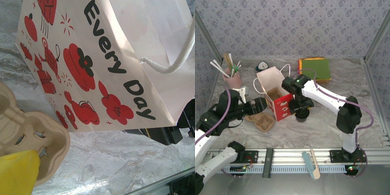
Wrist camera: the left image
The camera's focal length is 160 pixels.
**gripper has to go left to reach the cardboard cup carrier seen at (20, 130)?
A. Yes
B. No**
A

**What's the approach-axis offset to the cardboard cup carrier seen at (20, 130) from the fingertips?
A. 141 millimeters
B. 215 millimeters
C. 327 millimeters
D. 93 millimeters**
A

